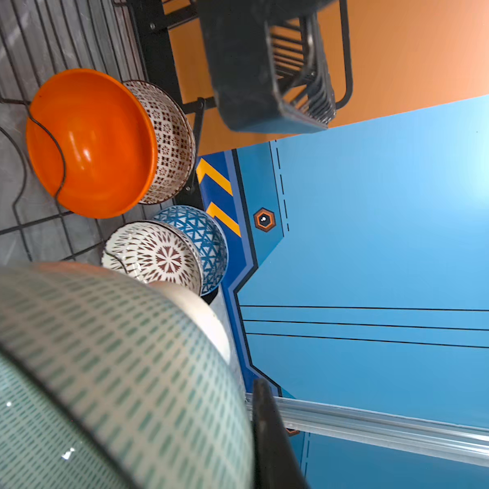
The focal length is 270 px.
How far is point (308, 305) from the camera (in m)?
0.574
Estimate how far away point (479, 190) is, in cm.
41.0
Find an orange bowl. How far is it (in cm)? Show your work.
Location: (88, 111)
Endpoints: (38, 178), (143, 108)
Size in the image = sqrt((143 - 38)^2 + (178 - 108)^2) = 126 px
Physical size ≈ 11.3 cm
Depth = focal length * physical size / size in the image = 270 * 11.3 / 126 = 24.2 cm
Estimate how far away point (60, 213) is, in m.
0.265
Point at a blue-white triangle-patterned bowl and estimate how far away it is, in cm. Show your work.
Location: (186, 218)
Endpoints: (175, 205), (222, 278)
Size in the image = sqrt((222 - 175)^2 + (278 - 205)^2) = 87 px
Physical size ≈ 10.5 cm
Depth = focal length * physical size / size in the image = 270 * 10.5 / 87 = 32.6 cm
